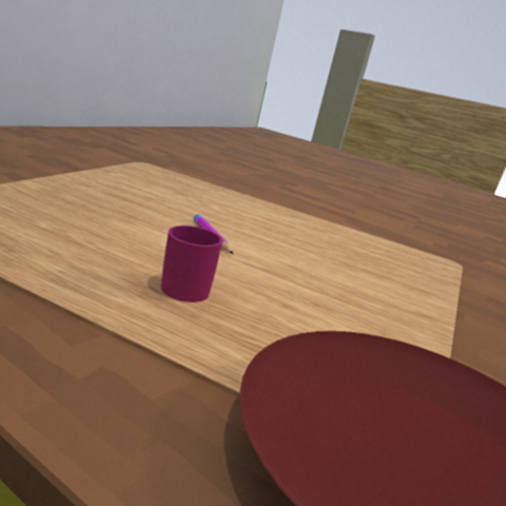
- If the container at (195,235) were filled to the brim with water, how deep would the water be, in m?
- approx. 0.039 metres
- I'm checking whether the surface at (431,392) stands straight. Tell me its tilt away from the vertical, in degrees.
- approx. 64°
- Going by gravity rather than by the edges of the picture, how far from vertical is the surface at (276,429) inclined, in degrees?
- approx. 63°
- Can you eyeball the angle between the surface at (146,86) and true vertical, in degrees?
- approx. 0°
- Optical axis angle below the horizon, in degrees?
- approx. 20°
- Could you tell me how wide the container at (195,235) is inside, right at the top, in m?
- approx. 0.033 metres
